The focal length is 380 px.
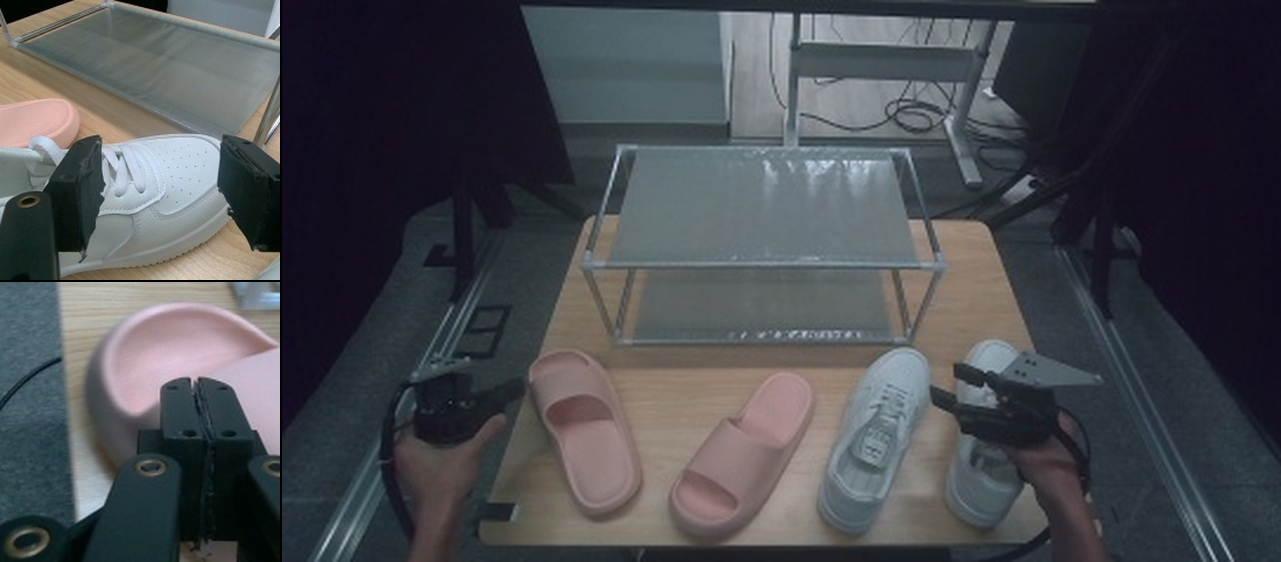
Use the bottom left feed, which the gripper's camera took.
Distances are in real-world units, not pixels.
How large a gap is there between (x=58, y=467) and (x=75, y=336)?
2.039 feet

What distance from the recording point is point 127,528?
2.41 inches

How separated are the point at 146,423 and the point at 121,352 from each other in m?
0.044

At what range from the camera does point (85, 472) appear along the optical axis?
175 mm

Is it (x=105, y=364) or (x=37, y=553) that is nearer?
(x=37, y=553)

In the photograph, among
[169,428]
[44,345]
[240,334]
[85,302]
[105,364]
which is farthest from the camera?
[44,345]

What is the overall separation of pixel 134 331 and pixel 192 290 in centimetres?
9.1

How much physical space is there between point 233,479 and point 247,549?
1.5 cm

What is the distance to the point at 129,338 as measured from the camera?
16.9 centimetres

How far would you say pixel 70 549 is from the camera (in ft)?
0.211

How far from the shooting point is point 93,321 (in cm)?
21.6

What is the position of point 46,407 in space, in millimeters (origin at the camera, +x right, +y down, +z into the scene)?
(-208, -32, 862)

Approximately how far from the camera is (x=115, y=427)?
15.1 centimetres

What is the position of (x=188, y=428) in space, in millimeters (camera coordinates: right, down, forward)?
(11, 2, 86)

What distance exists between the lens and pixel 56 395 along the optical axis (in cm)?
88.0

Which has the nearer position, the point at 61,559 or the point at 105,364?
the point at 61,559

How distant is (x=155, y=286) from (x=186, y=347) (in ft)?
0.229

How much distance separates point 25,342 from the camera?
3.078 ft

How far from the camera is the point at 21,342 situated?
0.936 meters

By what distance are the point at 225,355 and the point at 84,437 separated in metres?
0.083

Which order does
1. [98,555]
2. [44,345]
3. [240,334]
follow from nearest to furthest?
[98,555] < [240,334] < [44,345]

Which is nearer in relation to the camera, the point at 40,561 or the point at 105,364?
the point at 40,561

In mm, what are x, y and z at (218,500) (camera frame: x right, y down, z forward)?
(18, 17, 83)
